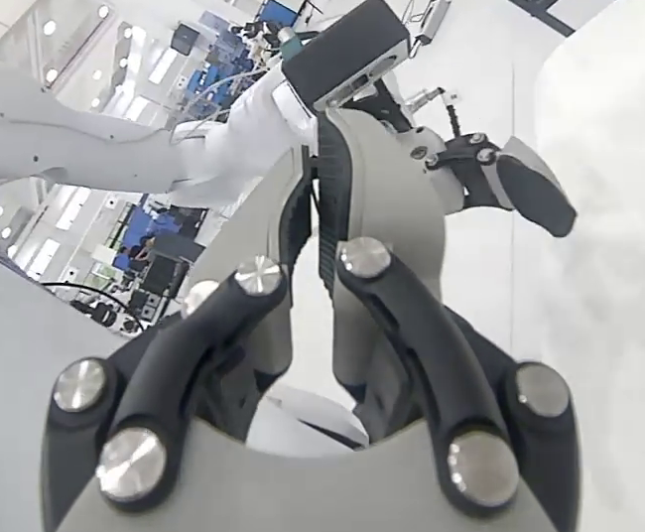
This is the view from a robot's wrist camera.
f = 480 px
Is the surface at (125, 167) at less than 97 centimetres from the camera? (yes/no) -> Yes.
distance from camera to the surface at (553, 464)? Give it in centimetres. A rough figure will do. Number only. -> 7
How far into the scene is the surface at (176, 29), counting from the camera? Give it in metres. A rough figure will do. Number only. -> 4.72
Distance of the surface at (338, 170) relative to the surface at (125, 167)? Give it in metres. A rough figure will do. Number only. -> 0.44
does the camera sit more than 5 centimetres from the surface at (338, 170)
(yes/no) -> Yes.
